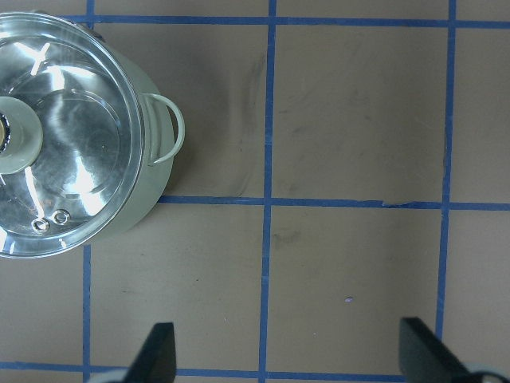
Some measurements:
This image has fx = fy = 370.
What lateral and vertical jog brings the TCP onto the line toward the lid?
1: left: 0.211 m and up: 0.092 m
2: right: 0.211 m and up: 0.092 m
3: left: 0.211 m and down: 0.092 m
4: right: 0.211 m and down: 0.092 m
1
How far should I advance the hand so its fingertips are level with the lid?
1: 0.480 m
2: 0.244 m
3: 0.124 m
4: 0.941 m
2
